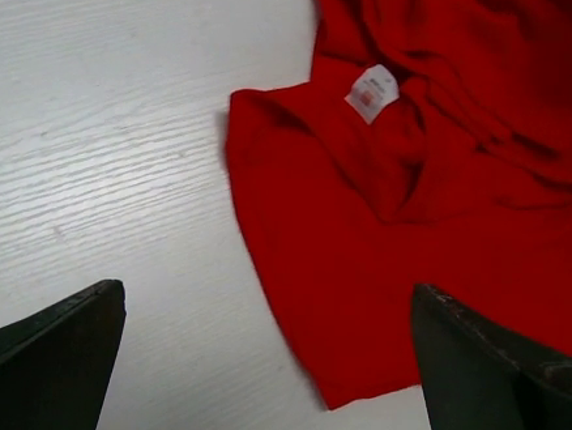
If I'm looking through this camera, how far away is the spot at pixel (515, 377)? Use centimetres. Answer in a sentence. The distance between the lens and the spot at pixel (515, 377) is 8.1 centimeters.
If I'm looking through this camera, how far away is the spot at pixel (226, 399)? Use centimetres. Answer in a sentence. The distance between the lens and the spot at pixel (226, 399) is 28.6 centimeters.
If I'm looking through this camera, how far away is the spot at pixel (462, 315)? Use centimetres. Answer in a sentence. The distance between the lens and the spot at pixel (462, 315) is 11.3 centimeters.
